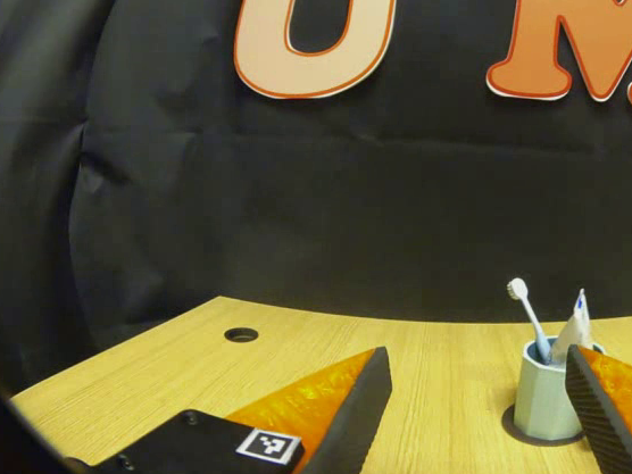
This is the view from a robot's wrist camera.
From the lens, the dark coaster @ (533,437) is about 27.6cm away.
The depth of pixel (595,335) is 44.5cm.
The photo places pixel (269,81) at a depth of 51.5cm.
Given pixel (606,188) and pixel (482,338), the farther one from the lens is pixel (482,338).
